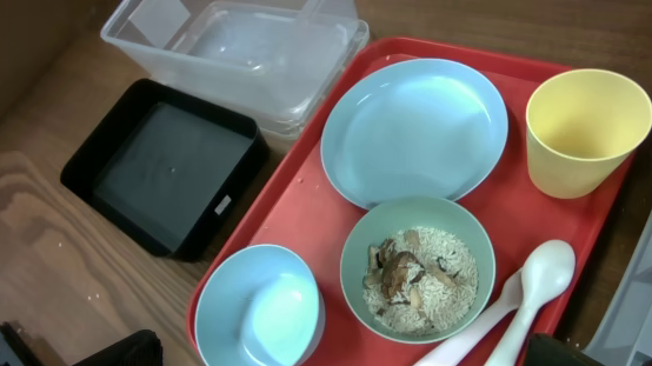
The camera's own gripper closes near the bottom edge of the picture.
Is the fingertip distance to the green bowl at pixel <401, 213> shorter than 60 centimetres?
yes
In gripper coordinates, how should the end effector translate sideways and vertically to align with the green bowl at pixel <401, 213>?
right 5.1 centimetres and down 7.0 centimetres
